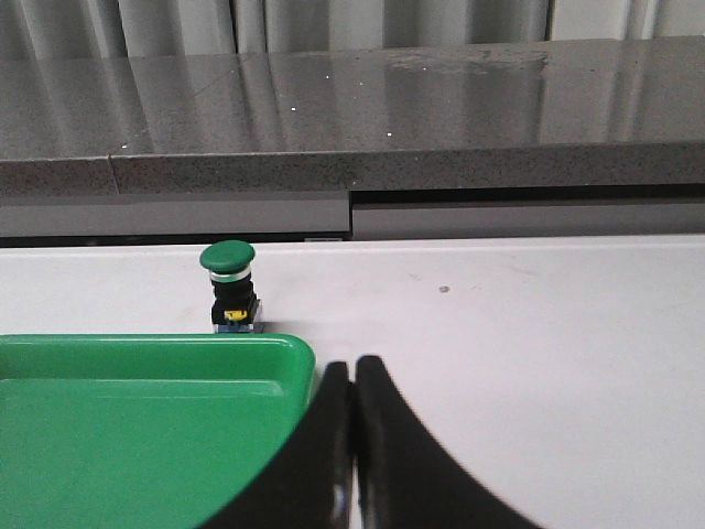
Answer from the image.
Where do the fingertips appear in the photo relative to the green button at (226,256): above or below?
Below
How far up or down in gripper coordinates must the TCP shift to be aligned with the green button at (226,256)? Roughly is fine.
Down: 6 centimeters
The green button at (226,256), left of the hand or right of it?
Left
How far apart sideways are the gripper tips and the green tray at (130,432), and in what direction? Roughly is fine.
Left: 14 centimeters
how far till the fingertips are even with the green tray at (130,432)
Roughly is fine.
18 centimeters
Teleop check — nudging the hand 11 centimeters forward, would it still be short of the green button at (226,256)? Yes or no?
Yes
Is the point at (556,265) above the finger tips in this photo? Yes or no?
Yes
